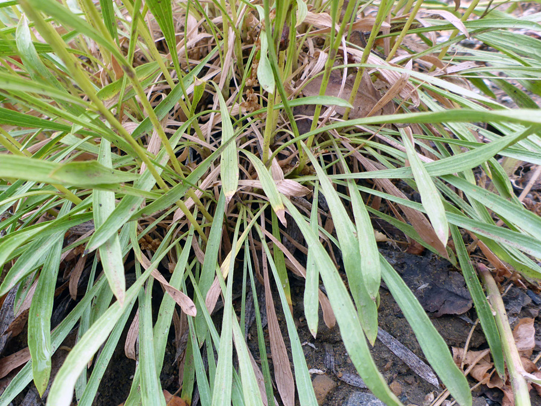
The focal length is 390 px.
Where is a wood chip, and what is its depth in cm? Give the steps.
Pixel: (408, 357)
Opposite edges: (377, 330), (439, 385)
Size in pixels = sqrt((439 - 377)**2 + (385 - 330)**2) = 83 px
Physical size ~ 5.5 cm
Distance = focal length * physical size / size in pixels = 390 * 5.5 / 83 = 25.8 cm
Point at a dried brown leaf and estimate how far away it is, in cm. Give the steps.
Pixel: (171, 289)
Opposite edges: (140, 256), (195, 314)
Size in pixels = sqrt((195 - 140)**2 + (314 - 256)**2) = 80 px
Physical size ~ 4.4 cm
Distance = focal length * physical size / size in pixels = 390 * 4.4 / 80 = 21.5 cm
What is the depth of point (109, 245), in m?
0.182
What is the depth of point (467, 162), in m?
0.209
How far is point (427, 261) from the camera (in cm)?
29.7
